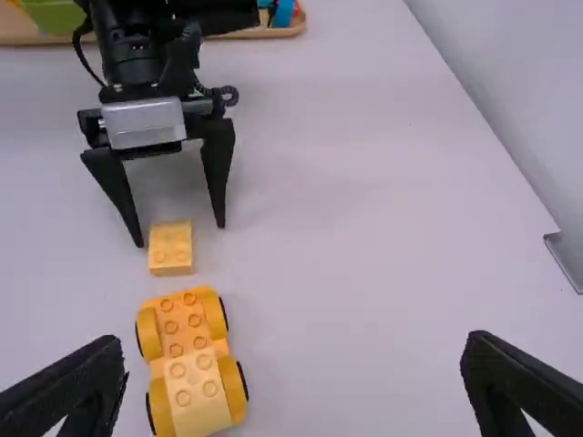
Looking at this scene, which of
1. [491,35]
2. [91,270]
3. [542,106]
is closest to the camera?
[91,270]

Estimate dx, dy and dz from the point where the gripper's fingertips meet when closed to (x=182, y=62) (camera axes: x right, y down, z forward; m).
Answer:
(-0.062, -0.125, 0.104)

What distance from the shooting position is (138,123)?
0.650ft

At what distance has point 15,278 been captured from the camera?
26.2 centimetres

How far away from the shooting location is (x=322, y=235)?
12.75 inches

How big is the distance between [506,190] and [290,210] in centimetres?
24.9

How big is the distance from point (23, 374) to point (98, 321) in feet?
0.172

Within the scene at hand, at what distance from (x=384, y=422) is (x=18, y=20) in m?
0.538

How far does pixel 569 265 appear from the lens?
1.175 feet

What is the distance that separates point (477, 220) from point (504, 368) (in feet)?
1.058

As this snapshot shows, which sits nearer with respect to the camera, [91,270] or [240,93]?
[91,270]

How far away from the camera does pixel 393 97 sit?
44.0cm

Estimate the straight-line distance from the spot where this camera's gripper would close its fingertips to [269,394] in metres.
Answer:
0.180

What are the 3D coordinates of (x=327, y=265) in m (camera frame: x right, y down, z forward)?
(0.030, 0.037, 0.309)

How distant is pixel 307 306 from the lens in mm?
288

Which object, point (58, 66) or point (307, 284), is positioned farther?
point (58, 66)

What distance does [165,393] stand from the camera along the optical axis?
0.211 m

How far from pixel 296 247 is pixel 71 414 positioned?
239 millimetres

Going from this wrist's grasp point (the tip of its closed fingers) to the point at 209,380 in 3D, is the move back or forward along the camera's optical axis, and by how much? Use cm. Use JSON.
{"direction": "forward", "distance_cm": 11.8}

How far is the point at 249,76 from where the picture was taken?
16.30 inches

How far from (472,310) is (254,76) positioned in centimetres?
33.7

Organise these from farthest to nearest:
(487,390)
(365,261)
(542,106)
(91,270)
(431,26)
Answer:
(431,26)
(542,106)
(365,261)
(91,270)
(487,390)

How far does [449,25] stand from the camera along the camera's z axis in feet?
1.687

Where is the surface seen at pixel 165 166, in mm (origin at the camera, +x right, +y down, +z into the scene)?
(-119, -53, 333)

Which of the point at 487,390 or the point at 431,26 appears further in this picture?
the point at 431,26

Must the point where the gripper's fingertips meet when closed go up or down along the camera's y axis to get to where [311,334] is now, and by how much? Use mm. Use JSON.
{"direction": "down", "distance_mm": 52}

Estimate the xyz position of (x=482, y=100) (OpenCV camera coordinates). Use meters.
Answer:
(0.256, -0.165, 0.477)
